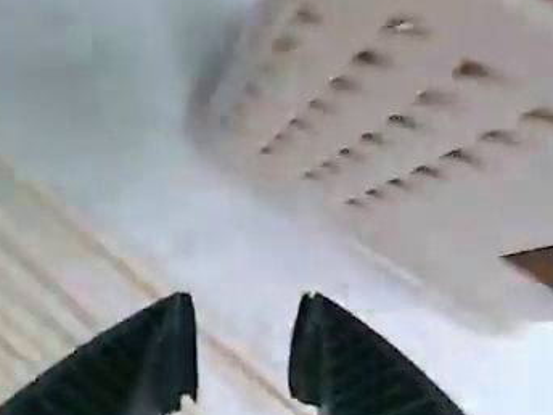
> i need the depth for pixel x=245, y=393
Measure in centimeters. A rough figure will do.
Around 24 centimeters.
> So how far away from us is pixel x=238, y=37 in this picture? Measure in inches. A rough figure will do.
It's about 11 inches away.
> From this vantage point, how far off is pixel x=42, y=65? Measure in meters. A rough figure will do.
It's 0.24 meters away.
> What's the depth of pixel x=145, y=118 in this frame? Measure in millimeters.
Roughly 249 millimeters from the viewpoint.
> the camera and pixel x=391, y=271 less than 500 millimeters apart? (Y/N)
Y
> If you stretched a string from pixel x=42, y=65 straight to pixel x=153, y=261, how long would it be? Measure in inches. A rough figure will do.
I get 3 inches.
